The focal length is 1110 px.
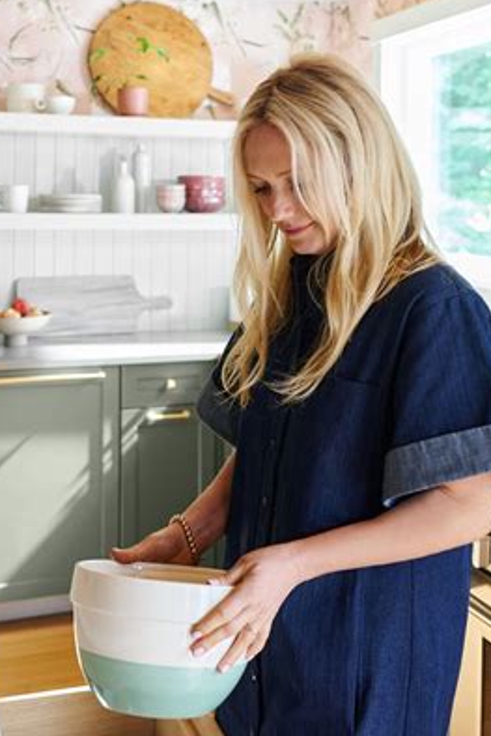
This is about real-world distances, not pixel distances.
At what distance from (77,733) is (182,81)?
3.33m

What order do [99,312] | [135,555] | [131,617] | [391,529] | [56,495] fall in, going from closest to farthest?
1. [131,617]
2. [391,529]
3. [135,555]
4. [56,495]
5. [99,312]

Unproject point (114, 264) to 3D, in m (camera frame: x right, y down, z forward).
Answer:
(-0.52, -0.41, 4.45)

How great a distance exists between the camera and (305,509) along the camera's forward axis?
141cm

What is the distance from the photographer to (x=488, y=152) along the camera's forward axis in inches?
146

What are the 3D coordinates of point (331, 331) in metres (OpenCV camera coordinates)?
(0.11, -0.05, 1.42)

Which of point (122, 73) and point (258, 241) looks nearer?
point (258, 241)

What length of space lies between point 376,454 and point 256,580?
309 millimetres

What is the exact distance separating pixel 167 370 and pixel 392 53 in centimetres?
150

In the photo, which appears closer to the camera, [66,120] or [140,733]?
[140,733]

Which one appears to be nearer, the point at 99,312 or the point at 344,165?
the point at 344,165

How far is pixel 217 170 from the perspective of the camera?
4.55 m

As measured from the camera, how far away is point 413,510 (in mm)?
1315

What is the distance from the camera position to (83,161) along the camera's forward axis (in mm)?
4331

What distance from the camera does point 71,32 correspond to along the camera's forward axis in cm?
432

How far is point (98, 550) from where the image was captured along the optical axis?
12.5 feet

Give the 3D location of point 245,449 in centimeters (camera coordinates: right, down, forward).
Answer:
(0, 11, 157)

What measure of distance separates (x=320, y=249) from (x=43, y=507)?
247cm

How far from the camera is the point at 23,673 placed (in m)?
3.42

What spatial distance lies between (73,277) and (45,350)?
58 centimetres

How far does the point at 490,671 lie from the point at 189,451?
1.99 meters

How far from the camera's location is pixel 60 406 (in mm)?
3714

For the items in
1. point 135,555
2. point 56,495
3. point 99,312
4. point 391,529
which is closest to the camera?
point 391,529
